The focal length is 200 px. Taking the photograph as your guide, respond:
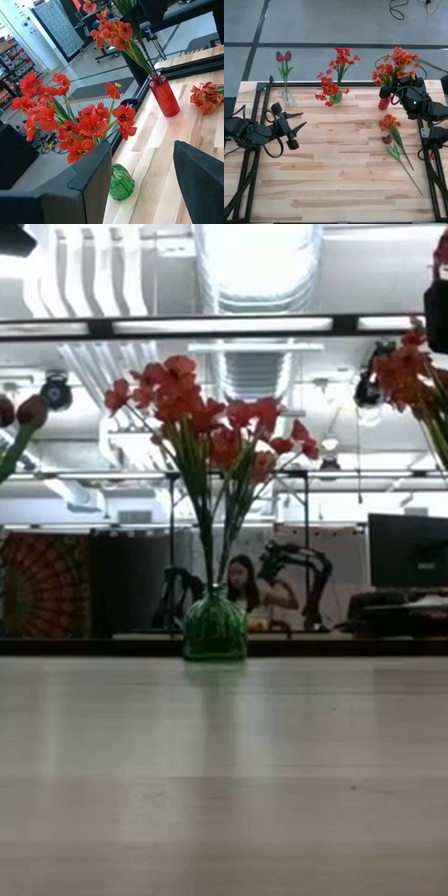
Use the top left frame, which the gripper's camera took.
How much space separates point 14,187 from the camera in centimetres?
243.4

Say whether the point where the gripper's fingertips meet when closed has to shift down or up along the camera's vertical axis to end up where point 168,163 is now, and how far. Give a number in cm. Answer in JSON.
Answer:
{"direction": "down", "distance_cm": 10.0}

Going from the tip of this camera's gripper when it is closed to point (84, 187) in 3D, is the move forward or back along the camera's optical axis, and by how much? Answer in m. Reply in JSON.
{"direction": "back", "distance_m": 0.048}

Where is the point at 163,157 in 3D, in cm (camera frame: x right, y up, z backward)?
(12.6, -11.0, -48.5)

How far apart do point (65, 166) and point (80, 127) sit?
2.133 metres

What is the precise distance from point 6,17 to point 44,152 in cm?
413.3

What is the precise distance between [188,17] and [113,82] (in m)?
2.546

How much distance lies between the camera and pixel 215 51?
28.54 inches

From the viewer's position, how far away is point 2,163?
2.414m

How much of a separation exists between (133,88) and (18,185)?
1896mm

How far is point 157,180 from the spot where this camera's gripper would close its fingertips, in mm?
368

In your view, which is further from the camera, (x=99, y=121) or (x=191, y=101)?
(x=191, y=101)

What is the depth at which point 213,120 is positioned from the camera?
486 mm

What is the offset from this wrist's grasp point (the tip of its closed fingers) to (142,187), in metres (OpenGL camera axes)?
(0.052, -0.150, -0.339)

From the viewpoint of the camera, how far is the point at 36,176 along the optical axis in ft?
7.809

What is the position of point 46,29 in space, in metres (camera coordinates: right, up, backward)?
(-1.778, 2.247, -5.612)

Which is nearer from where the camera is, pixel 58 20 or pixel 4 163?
pixel 4 163

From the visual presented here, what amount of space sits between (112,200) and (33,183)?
2.114m

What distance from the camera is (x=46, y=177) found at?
7.399 ft

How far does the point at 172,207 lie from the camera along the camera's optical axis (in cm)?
37.5

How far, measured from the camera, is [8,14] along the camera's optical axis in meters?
5.251

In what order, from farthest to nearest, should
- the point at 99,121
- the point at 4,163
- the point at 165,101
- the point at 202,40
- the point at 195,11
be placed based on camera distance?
1. the point at 202,40
2. the point at 4,163
3. the point at 195,11
4. the point at 165,101
5. the point at 99,121

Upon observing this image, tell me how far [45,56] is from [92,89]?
2955 mm

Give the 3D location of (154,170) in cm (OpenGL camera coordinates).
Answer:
(10.0, -13.7, -46.9)

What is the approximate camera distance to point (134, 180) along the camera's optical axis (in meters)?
0.476

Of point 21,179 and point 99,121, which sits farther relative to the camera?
point 21,179

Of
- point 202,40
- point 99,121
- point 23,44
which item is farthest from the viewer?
point 23,44
